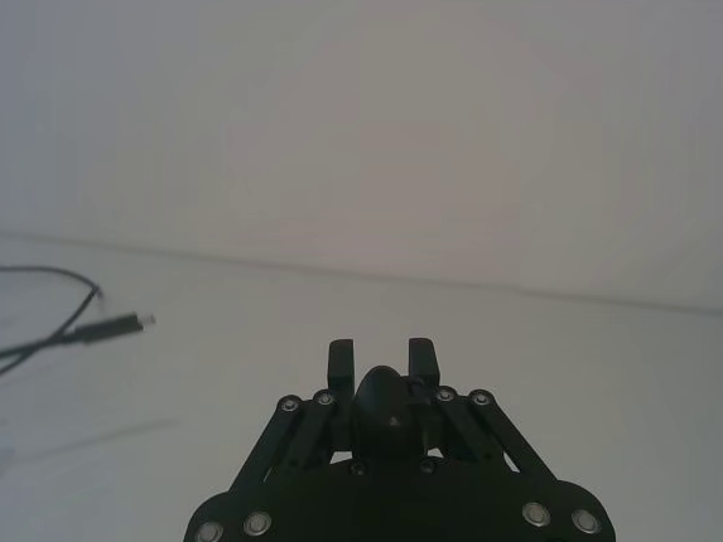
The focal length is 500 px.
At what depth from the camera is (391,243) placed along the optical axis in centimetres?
61.0

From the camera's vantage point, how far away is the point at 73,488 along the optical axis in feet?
1.102

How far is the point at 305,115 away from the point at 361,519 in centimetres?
51.5

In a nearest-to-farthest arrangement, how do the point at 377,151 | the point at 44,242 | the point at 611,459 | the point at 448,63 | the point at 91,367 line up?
1. the point at 611,459
2. the point at 91,367
3. the point at 448,63
4. the point at 377,151
5. the point at 44,242

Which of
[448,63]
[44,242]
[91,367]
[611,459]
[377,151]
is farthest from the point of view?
[44,242]

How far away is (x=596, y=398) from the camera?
16.68 inches

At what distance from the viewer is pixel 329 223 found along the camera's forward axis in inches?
24.24

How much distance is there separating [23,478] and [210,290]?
10.25 inches

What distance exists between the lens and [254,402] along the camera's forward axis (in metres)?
0.409

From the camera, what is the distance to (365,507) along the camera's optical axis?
104 mm

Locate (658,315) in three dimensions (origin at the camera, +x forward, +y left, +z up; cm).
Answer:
(53.7, -32.3, -4.9)

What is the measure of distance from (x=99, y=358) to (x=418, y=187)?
37.1cm

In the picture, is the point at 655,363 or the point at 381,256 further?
the point at 381,256

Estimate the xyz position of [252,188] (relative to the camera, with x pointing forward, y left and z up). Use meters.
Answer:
(0.617, 0.135, 0.103)

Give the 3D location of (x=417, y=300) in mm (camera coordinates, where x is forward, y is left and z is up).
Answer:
(558, -62, -33)

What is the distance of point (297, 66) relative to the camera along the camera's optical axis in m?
0.536

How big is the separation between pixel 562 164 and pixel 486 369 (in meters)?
0.236

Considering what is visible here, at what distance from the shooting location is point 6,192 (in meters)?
0.711

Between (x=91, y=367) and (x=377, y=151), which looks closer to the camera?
(x=91, y=367)

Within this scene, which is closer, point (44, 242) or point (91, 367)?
point (91, 367)

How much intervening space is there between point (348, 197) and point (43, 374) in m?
0.357

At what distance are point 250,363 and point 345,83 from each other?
31.0cm

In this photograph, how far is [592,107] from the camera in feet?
1.606
